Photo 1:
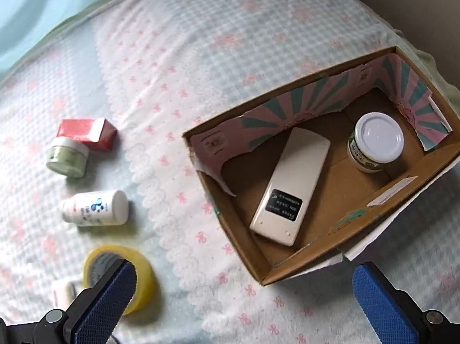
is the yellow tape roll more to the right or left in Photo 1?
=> left
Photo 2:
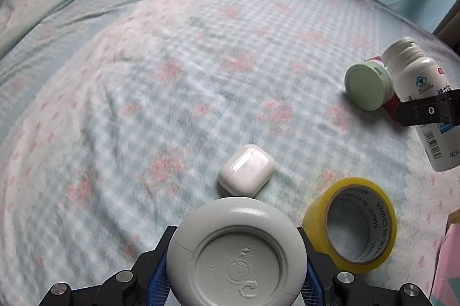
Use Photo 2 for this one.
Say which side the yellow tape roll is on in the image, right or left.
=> right
